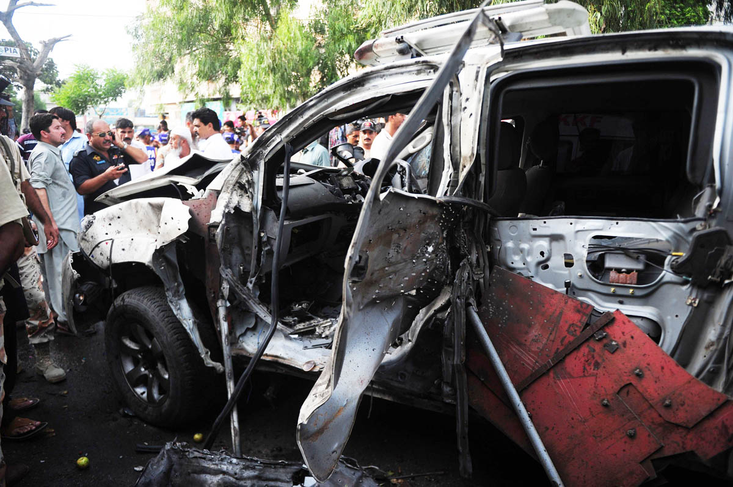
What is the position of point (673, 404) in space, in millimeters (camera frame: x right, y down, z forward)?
(1067, 560, 1854)

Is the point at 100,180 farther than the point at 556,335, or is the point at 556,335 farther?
the point at 100,180

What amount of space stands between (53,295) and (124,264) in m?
2.04

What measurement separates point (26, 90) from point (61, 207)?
56.3ft

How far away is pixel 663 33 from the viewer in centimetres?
195

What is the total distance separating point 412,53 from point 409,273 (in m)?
1.53

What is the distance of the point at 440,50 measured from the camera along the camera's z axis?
298 cm

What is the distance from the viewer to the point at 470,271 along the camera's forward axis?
2.23 metres

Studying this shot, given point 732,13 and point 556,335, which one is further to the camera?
point 732,13

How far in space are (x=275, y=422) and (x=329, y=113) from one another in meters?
1.86

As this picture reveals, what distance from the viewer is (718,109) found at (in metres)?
1.87

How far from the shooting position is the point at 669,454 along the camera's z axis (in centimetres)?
186

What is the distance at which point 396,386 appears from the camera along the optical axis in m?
2.41

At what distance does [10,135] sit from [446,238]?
203 inches

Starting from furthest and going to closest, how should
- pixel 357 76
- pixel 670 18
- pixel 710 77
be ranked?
pixel 670 18 → pixel 357 76 → pixel 710 77

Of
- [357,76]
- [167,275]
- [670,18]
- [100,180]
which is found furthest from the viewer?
[670,18]

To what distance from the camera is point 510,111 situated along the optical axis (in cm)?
321

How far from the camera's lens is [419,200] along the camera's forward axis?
206 centimetres

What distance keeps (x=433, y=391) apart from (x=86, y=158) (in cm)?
432

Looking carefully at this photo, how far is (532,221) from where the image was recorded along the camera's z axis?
7.27ft

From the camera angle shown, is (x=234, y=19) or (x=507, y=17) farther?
(x=234, y=19)

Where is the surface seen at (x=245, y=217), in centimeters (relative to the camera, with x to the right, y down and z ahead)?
(-65, -14, 288)

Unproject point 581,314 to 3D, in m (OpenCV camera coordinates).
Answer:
(0.82, 0.27, 2.04)
